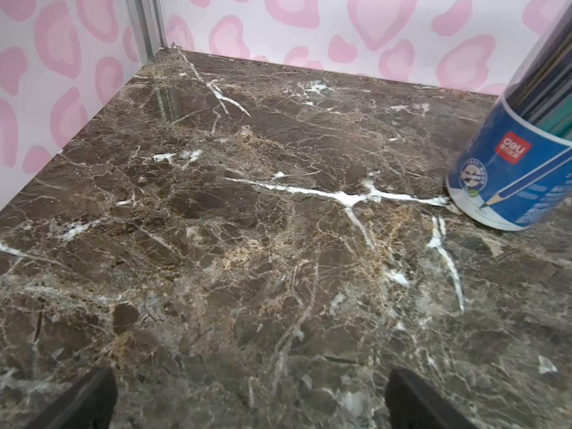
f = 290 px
**How far must the jaws travel forward to reach the level of the blue cap at (542, 141)? [centimeters]**
approx. 10.5 cm

**Using the camera on the wrist, should the hand be nudged up or down to point right at the blue cap at (542, 141)?**
up

**I need to center on the blue cap at (542, 141). Shift left or right?**
right

